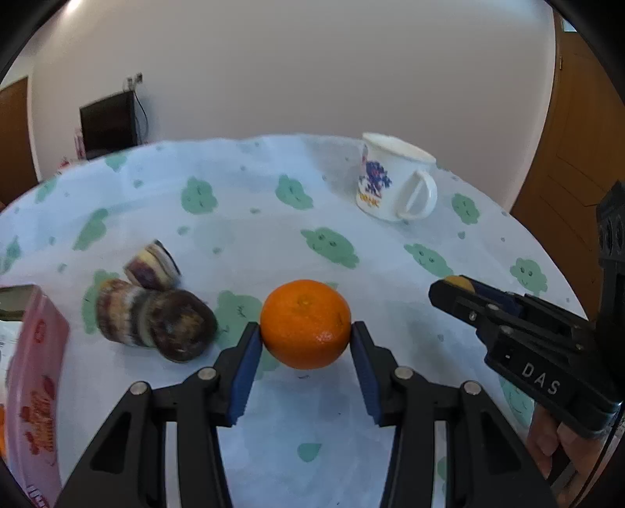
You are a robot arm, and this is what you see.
[request] Check whether the distance from the camera to the point at (225, 97) is below 59 cm. Format: JSON
[reply] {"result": false}
[request] Give the depth of the point at (354, 456) relative to the camera. (Unit: centimeters) Format: JSON
[reply] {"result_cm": 9.9}
[request] which one closer to camera, the point at (347, 341) or the point at (222, 170)? Format: JSON
[reply] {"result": "point at (347, 341)"}
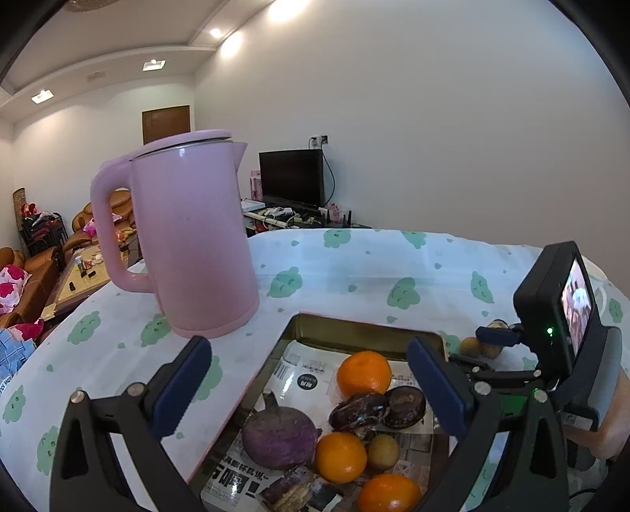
[request] Check whether the distance from the camera to the point at (309, 212) is below 300 cm. Format: JSON
[reply] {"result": true}
[request] Give the depth of the point at (136, 418) relative to the camera. (Unit: centimeters) Format: JSON
[reply] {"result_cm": 4.8}
[request] which one closer to camera, the point at (181, 433) or the point at (468, 158)? Format: JSON
[reply] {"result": "point at (181, 433)"}
